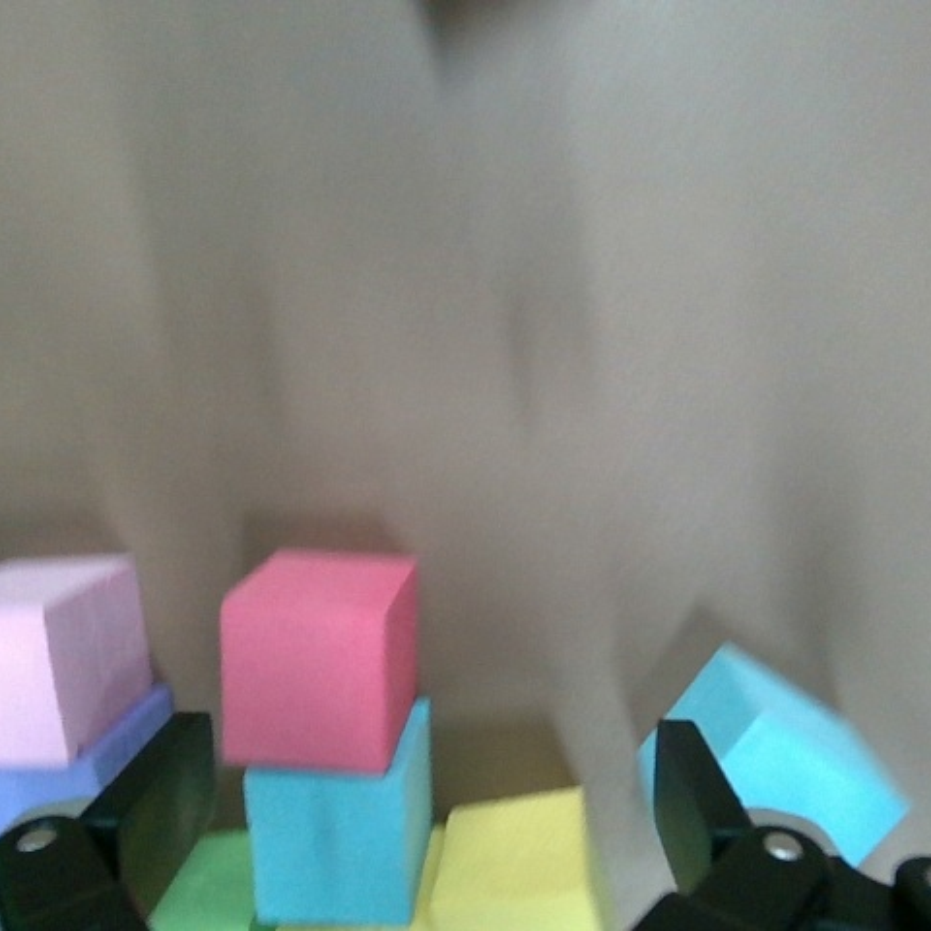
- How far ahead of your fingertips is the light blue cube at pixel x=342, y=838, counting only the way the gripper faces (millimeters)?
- around 99 millimeters
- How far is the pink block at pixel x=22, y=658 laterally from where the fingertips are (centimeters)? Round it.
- 15 centimeters left
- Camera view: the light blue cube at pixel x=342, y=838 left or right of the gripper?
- left
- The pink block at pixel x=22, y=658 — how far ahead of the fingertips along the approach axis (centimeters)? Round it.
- around 10 centimeters
